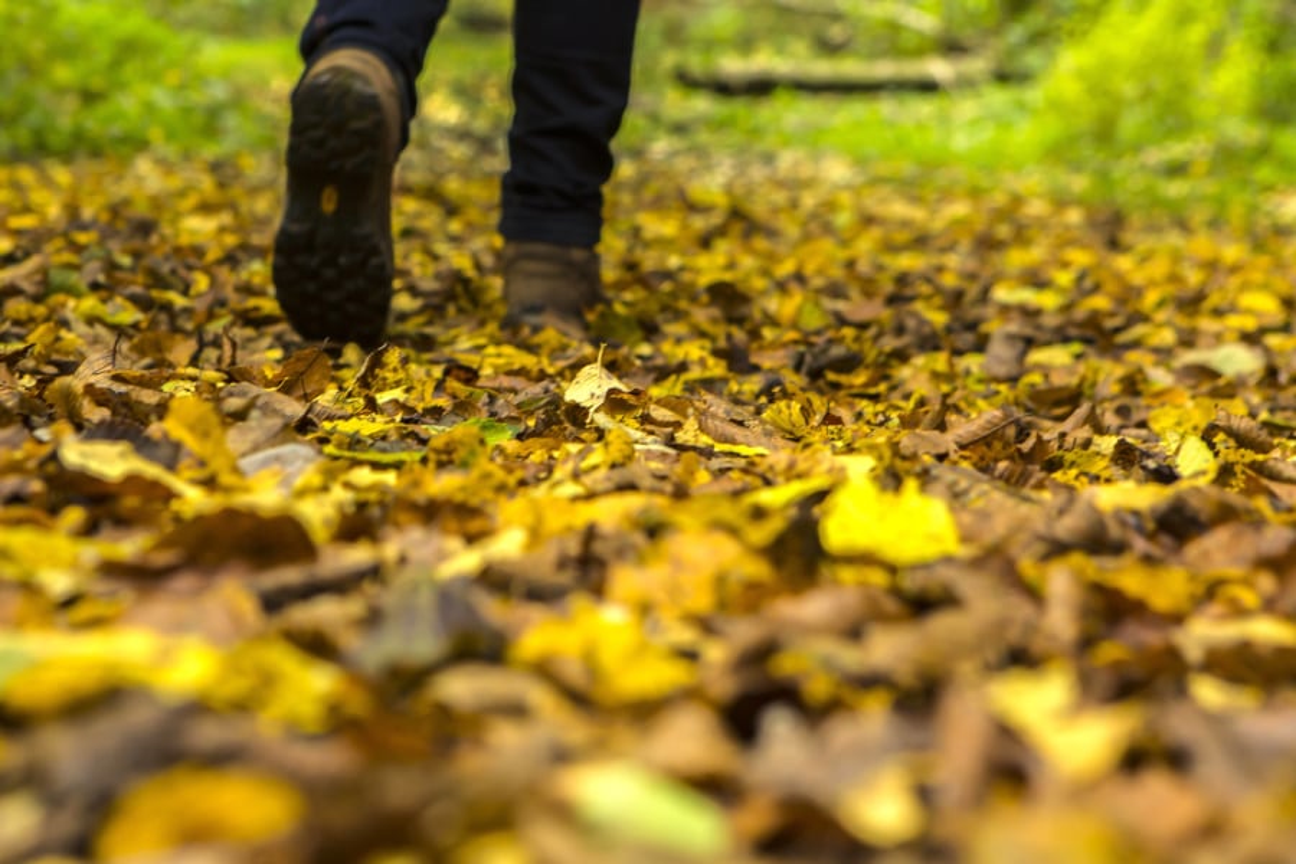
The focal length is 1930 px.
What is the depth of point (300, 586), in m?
1.23
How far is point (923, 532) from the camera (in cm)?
129.2
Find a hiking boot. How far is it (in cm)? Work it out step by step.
Location: (339, 200)
Edge pixels: (330, 339), (350, 48)
Apparent size = √((350 − 330)² + (339 − 48)²) = 292 px
Physical size ≈ 27.5 cm
Distance from the camera = focal length × physical size / apparent size = 1930 × 27.5 / 292 = 181.8 cm
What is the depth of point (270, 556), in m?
1.26
